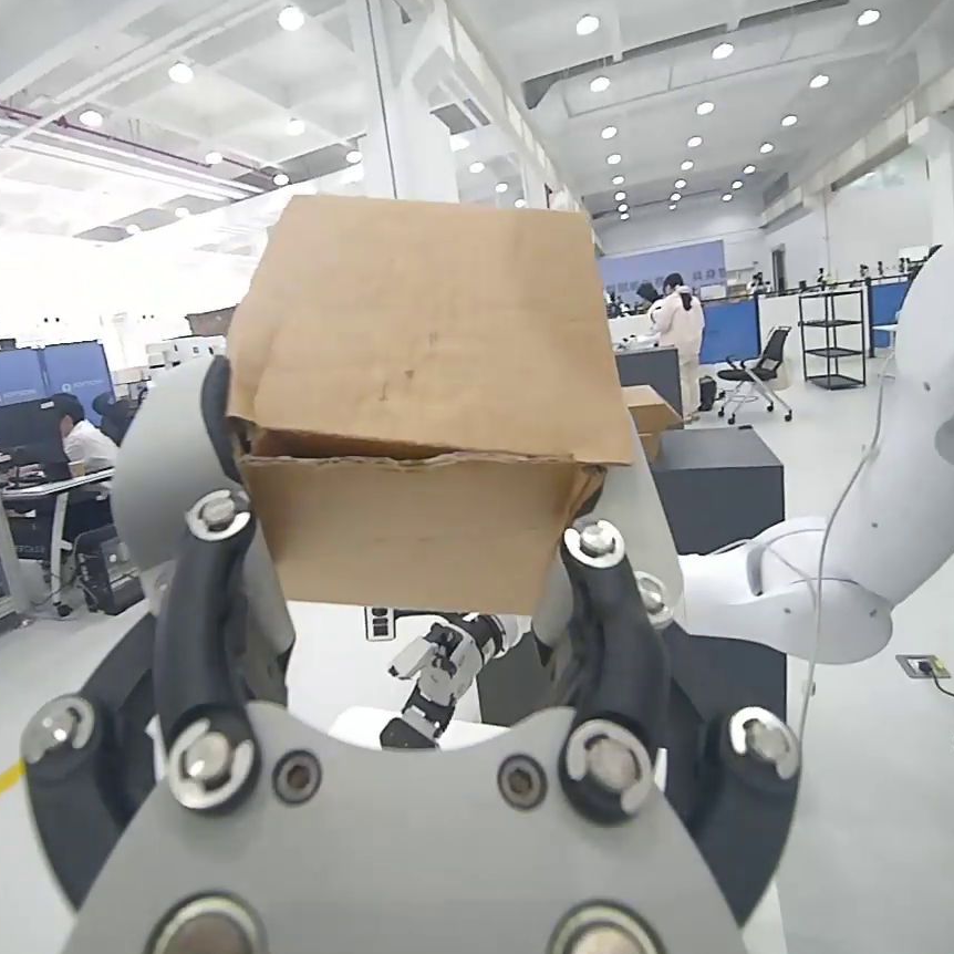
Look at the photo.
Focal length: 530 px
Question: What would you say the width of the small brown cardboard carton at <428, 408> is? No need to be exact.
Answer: About 74 mm

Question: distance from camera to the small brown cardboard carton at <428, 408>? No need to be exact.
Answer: About 99 mm

